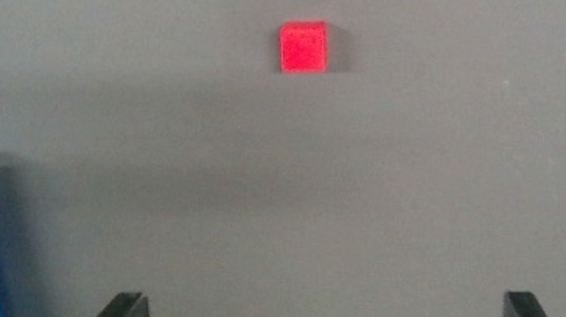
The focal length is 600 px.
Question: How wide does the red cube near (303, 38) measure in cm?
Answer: about 3.8 cm

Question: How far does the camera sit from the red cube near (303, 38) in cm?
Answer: about 49.2 cm

